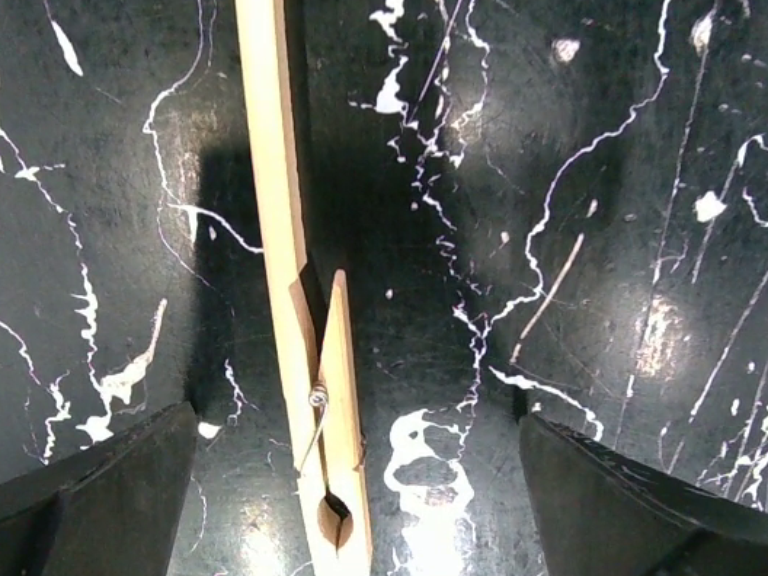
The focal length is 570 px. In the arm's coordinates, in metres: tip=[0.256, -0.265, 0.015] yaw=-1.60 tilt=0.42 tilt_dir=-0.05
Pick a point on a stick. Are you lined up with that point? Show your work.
Stick: at (288, 258)
Going straight down, the gripper lands at: (359, 423)
Gap right in the picture: about -0.015 m
Gap up in the picture: about 0.046 m
Picture right, in the arm's axes = (cos(yaw), sin(yaw)) = (cos(-1.60), sin(-1.60)) = (-0.029, -1.000)
Picture up, in the arm's axes = (-sin(yaw), cos(yaw)) = (1.000, -0.029)
Move = gap right * picture right + gap up * picture up = -0.015 * (-0.029, -1.000) + 0.046 * (1.000, -0.029) = (0.046, 0.014) m
New position = tip + move = (0.256, -0.265) + (0.046, 0.014) = (0.302, -0.251) m
Length of the move = sqrt(0.046^2 + 0.014^2) = 0.048 m
Lined up (within 0.02 m)? 0.048 >= 0.02, so no
